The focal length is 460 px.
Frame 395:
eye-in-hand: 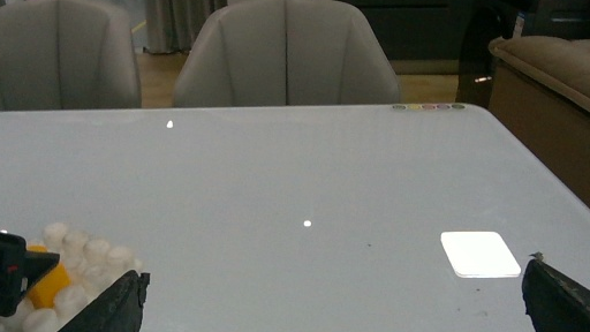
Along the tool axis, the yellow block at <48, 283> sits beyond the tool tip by 232 millimeters.
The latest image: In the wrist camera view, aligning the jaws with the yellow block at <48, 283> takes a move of 216 millimeters to the left and 225 millimeters down.
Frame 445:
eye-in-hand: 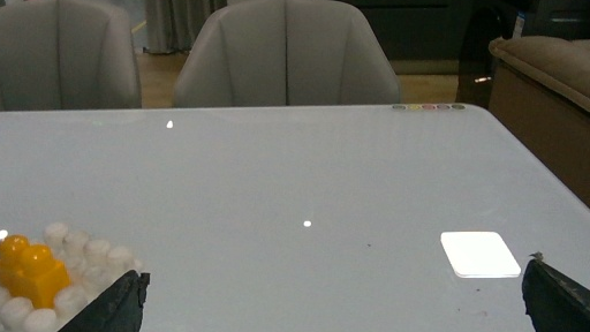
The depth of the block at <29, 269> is 410 millimeters.
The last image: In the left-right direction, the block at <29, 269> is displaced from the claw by 232 millimeters to the left.
